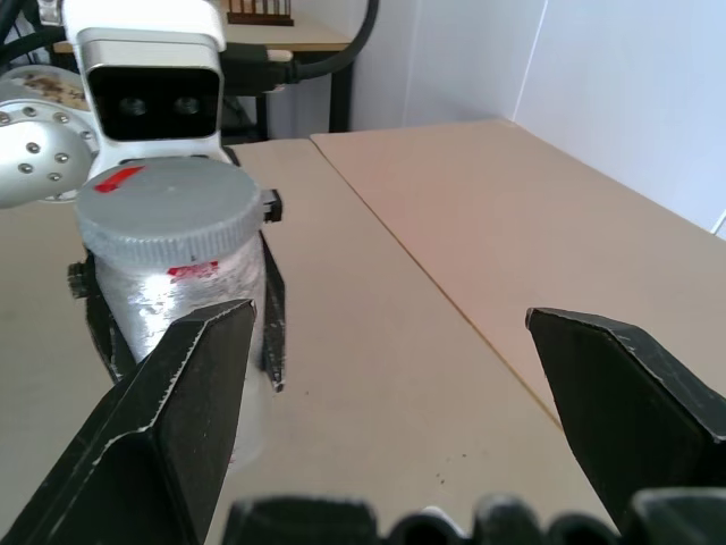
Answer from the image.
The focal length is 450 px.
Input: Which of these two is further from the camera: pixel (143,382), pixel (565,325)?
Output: pixel (565,325)
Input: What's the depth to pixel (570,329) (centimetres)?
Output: 8.6 centimeters
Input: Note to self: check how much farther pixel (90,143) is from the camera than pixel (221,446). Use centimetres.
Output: 13.4 centimeters
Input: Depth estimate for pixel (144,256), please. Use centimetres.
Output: 11.1 centimeters
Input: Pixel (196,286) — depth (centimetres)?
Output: 12.0 centimeters
